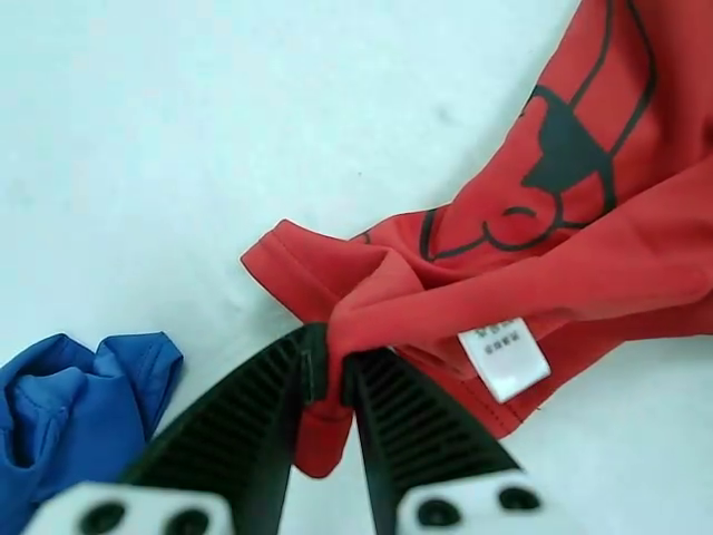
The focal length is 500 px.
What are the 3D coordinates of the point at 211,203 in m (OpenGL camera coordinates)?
(-0.072, 0.032, -0.251)

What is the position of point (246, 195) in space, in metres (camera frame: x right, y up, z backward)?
(-0.053, 0.035, -0.244)

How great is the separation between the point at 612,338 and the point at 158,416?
20.6 cm

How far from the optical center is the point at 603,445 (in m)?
0.18

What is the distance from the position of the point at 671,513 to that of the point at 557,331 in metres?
0.08

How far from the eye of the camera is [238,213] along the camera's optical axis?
245mm

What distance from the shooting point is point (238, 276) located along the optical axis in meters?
0.24

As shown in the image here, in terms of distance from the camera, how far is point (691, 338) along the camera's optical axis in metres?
0.17

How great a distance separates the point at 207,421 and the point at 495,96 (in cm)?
17.1

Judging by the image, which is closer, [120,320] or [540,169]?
[540,169]

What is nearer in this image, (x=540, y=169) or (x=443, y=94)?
(x=540, y=169)

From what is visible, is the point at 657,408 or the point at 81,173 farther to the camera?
the point at 81,173

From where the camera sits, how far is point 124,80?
0.912 ft

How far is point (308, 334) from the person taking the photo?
0.13 m

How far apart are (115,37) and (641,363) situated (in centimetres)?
30.6

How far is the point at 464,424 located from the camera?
0.10 meters

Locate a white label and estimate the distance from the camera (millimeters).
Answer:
[507,359], 144 millimeters

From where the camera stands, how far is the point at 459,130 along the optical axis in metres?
0.21
